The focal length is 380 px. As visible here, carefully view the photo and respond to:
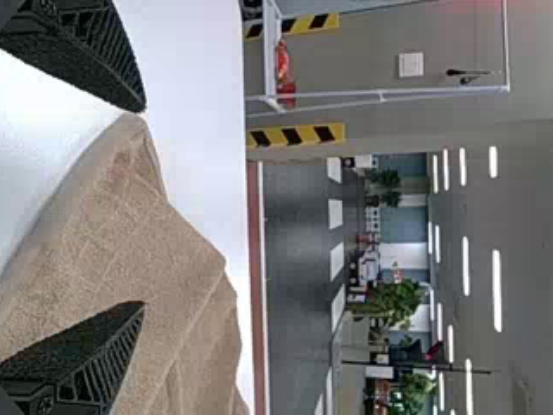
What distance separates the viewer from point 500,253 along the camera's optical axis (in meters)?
5.446

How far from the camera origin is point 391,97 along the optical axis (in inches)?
76.79

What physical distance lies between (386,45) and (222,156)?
1791 millimetres

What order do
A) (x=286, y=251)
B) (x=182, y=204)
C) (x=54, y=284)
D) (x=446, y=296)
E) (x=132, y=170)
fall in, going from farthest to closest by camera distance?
(x=446, y=296)
(x=286, y=251)
(x=182, y=204)
(x=132, y=170)
(x=54, y=284)

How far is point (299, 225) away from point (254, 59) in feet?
8.512

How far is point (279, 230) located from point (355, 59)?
6.400 ft

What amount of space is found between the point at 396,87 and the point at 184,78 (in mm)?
1779

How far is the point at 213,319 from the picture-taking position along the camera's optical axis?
451 millimetres

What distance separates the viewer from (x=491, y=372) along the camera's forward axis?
584.7cm

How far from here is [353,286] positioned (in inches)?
318.19

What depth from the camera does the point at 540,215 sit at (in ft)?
13.211

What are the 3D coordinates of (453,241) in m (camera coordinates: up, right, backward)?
(-0.679, 3.575, -7.364)

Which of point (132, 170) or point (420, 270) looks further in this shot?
point (420, 270)

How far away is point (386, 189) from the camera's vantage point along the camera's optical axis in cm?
801.4

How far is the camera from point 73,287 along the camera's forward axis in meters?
0.266

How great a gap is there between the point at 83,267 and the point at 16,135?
3.88 inches

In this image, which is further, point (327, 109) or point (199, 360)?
point (327, 109)

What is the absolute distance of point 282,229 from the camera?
3.764 metres

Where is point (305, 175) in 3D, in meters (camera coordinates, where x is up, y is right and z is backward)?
(0.415, 0.376, -4.848)

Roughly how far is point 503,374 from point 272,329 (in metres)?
4.219

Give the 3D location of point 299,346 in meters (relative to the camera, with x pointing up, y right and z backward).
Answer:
(-1.578, 0.270, -4.237)

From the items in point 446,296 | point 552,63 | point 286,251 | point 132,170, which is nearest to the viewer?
point 132,170
